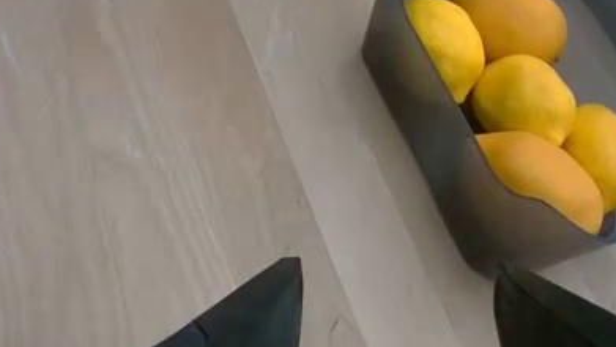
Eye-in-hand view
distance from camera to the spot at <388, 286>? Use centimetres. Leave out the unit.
25.0
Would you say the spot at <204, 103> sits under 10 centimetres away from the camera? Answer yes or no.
no
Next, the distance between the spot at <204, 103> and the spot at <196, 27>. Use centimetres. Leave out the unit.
5.3
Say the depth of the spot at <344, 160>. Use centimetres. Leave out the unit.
28.1
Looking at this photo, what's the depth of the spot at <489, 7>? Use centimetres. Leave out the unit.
29.3
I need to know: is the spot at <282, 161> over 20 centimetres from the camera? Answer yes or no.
yes
